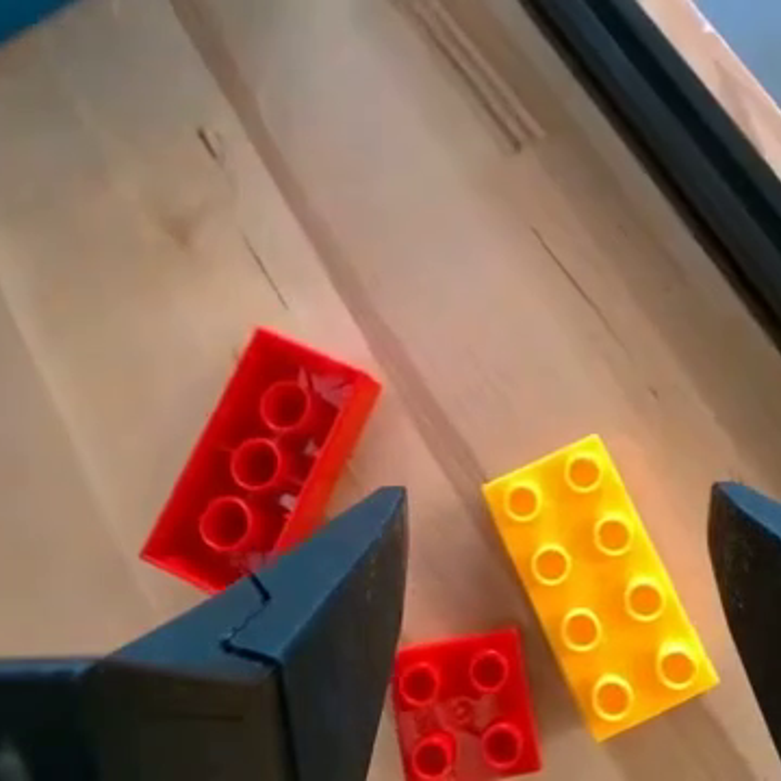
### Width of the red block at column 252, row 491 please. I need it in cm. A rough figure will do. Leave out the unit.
3

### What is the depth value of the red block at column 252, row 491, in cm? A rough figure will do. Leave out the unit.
17

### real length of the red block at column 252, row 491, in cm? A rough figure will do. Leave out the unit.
6

